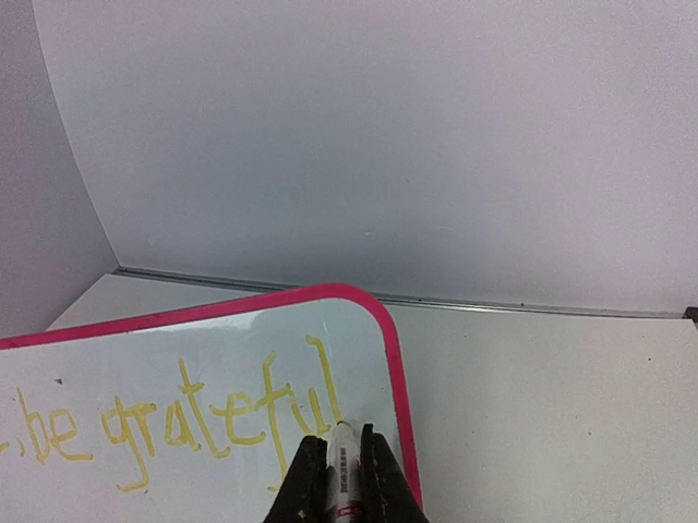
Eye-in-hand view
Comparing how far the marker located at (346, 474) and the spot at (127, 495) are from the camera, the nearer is the marker located at (346, 474).
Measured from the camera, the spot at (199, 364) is 15 cm away.
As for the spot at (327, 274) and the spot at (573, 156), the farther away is the spot at (327, 274).
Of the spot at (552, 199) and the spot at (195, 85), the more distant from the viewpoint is the spot at (195, 85).
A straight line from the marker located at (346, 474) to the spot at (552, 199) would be 43 cm long.
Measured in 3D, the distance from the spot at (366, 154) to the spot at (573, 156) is 25 cm.
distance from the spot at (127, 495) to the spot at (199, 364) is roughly 10 cm
